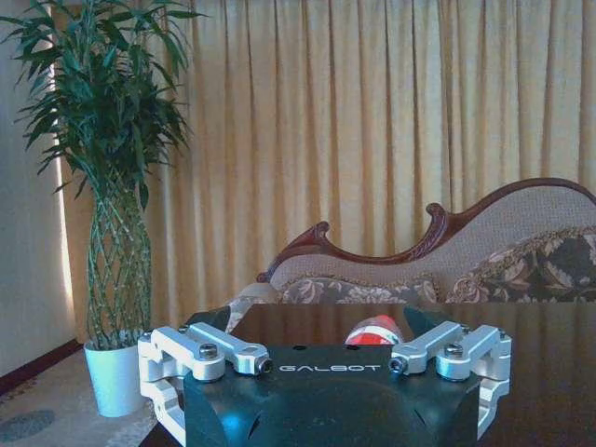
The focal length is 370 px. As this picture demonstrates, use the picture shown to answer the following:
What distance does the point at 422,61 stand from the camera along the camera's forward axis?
2230 mm

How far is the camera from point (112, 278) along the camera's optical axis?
1934 mm

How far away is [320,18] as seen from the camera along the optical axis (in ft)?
7.504

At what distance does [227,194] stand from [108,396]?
131.3 centimetres

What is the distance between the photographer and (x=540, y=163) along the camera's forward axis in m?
2.256

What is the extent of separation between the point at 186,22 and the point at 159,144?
915mm

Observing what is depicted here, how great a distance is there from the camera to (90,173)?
1.750 meters

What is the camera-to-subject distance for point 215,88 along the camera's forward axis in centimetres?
237.0

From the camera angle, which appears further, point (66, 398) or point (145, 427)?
point (66, 398)

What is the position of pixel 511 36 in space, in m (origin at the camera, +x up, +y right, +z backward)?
(1.170, 1.292, -2.220)

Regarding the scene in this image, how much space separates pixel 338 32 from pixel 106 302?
6.795 ft

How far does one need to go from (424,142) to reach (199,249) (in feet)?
5.201

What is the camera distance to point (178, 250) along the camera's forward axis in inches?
96.38

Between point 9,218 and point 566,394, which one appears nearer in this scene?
point 566,394

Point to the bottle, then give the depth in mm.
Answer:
(372, 330), 388 mm

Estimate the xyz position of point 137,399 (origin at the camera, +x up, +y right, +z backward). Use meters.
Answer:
(-0.819, -0.776, -1.733)

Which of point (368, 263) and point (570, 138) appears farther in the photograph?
point (570, 138)

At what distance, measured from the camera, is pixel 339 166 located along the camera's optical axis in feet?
7.672
